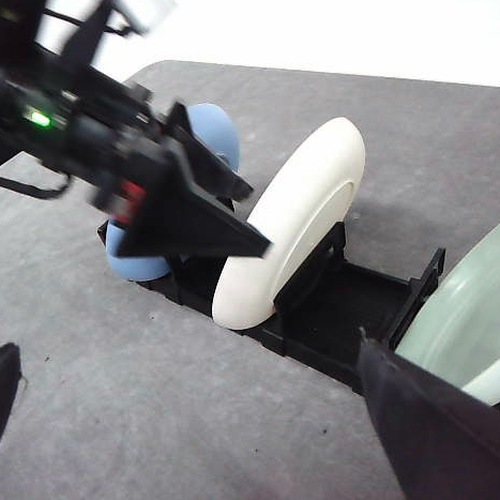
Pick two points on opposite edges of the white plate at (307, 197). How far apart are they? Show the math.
True span ≈ 18.3 cm
Edge pixels: (216, 321), (358, 131)
Span in the image = √((358 − 216)² + (321 − 131)²) = 237 px
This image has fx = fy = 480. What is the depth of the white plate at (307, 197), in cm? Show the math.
Depth = focal length × true span ÷ span in the image = 480 × 18.3 ÷ 237 = 37.1 cm
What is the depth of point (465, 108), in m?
0.627
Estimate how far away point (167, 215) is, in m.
0.255
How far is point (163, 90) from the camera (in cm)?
95.0
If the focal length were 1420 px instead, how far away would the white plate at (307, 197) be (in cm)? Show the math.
Depth = focal length × true span ÷ span in the image = 1420 × 18.3 ÷ 237 = 109.6 cm
